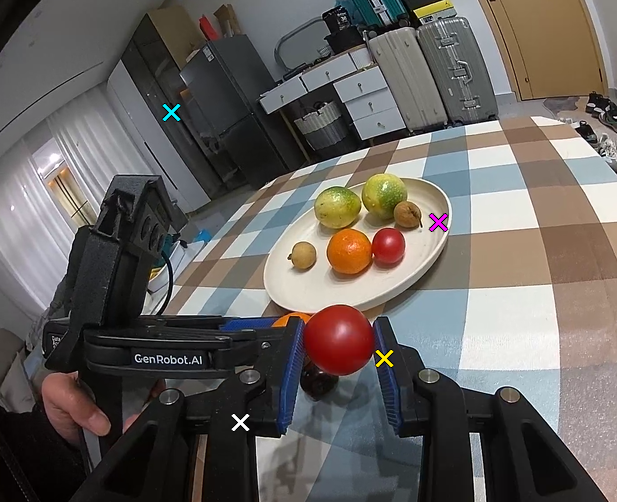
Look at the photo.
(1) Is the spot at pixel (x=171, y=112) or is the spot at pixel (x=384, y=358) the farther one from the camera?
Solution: the spot at pixel (x=171, y=112)
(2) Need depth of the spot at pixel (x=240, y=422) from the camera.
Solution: 56 mm
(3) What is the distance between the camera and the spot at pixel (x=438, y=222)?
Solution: 235 mm
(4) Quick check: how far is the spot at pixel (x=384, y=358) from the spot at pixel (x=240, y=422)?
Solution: 52 mm
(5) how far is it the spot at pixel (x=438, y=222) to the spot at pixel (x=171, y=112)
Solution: 3460 mm
